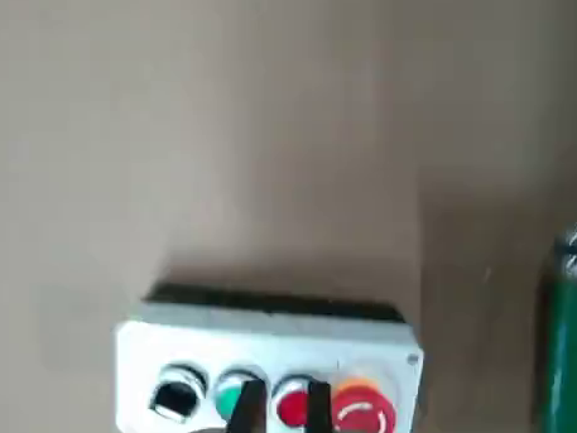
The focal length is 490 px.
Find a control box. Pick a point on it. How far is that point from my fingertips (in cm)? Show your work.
Where the fingertips would meet: pixel (288, 408), depth ≈ 15.6 cm
Control box: pixel (268, 346), depth ≈ 27.2 cm
Ahead = object depth − fingertip depth = 27.2 − 15.6 = 11.6 cm
Right of the fingertips ≈ -1.7 cm
Down from the fingertips ≈ 0.3 cm
Distance = √(ahead² + right² + down²) = √(11.6² + (-1.7)² + 0.3²) = 11.7 cm
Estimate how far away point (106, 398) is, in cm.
34.7
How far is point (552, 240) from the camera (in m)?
0.33
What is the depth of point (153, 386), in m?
0.27
